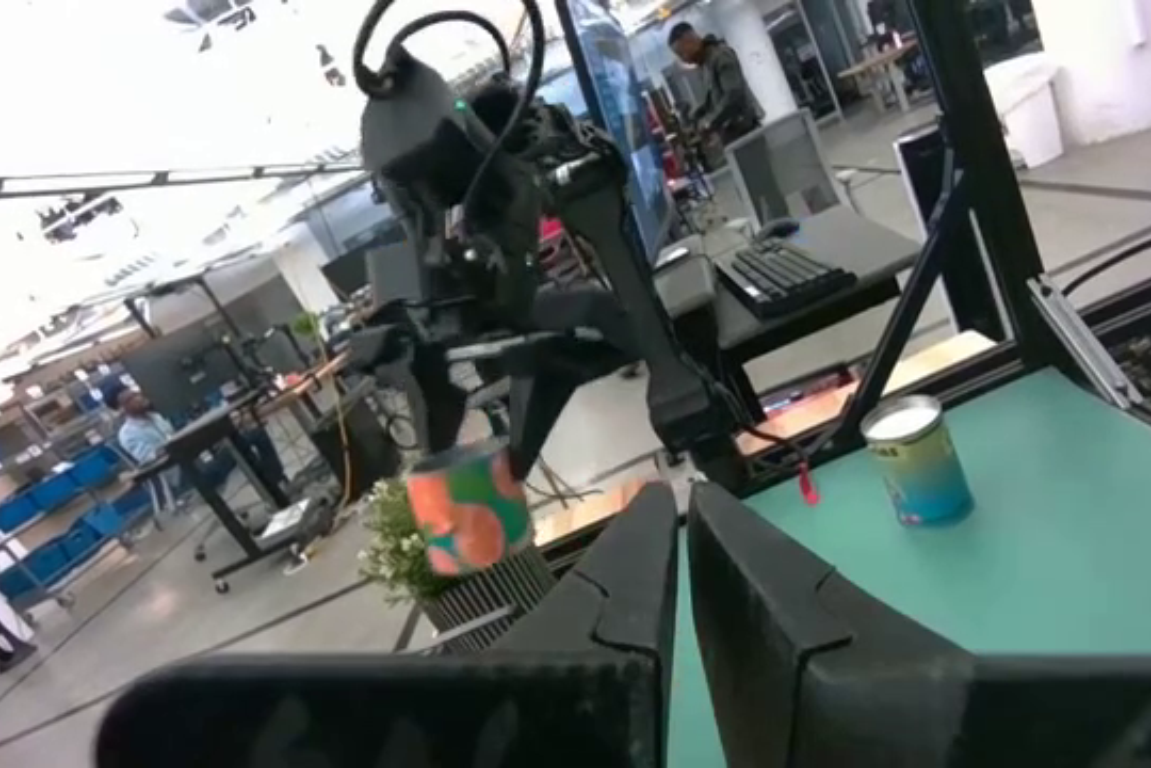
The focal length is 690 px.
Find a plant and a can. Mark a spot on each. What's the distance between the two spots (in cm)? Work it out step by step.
Plant: at (395, 566), depth ≈ 64.8 cm
Can: at (906, 438), depth ≈ 57.6 cm
Offset in the image plane ≈ 46.8 cm
Depth offset = 64.8 - 57.6 = 7.2 cm
Straight-line distance = √(offset in the image plane² + depth offset²) = √(46.8² + 7.2²) = 47.4 cm
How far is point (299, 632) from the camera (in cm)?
319.3
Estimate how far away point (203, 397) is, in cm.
432.4
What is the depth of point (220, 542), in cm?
502.5
